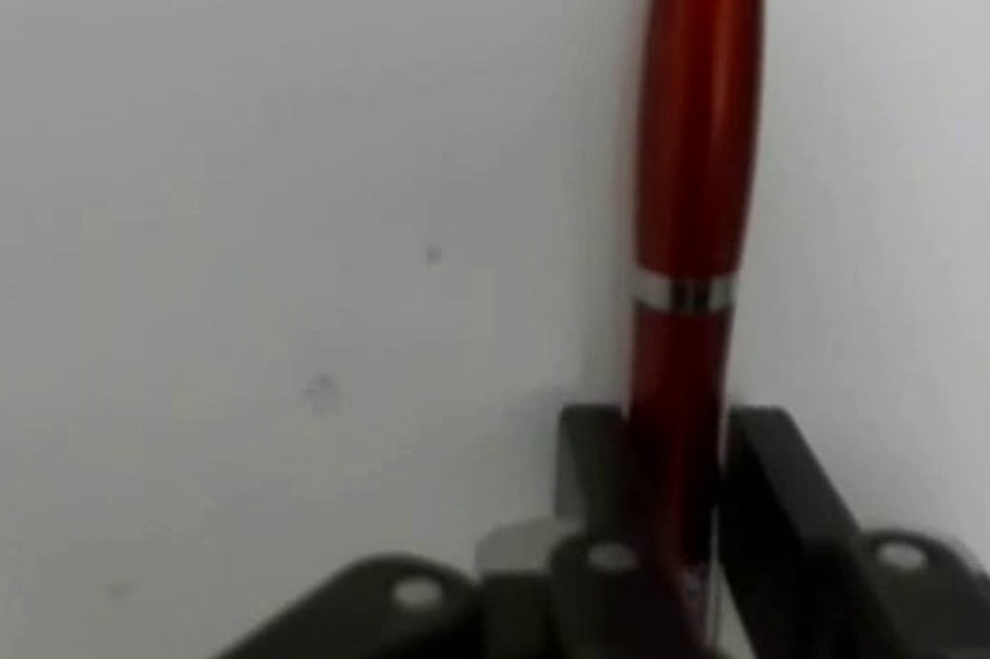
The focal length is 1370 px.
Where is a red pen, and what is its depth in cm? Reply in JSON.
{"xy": [698, 113], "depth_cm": 15.2}
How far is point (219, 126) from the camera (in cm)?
16.3
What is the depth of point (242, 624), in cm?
19.1
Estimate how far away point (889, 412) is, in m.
0.19
